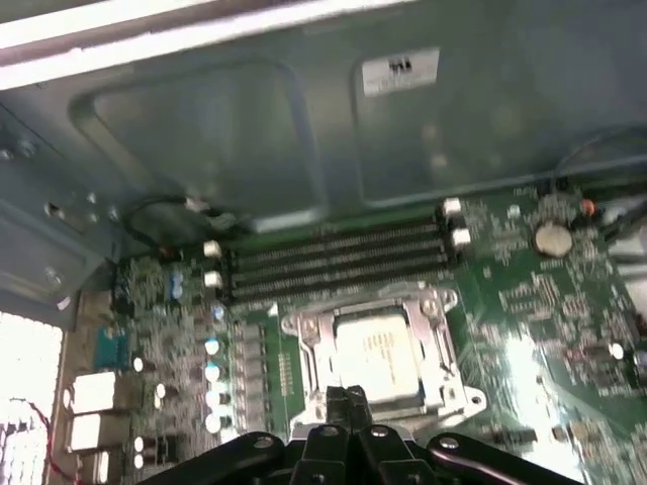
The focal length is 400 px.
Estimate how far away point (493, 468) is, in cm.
9.8
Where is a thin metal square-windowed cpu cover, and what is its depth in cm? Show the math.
Position in the image: (382, 341)
Endpoints: (376, 293), (389, 419)
Size in the image = sqrt((389 - 376)^2 + (419 - 293)^2) = 127 px
Actual size: about 6.8 cm
Depth = focal length * actual size / size in the image = 400 * 6.8 / 127 = 21.4 cm
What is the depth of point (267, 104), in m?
0.167
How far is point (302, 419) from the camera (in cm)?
21.3
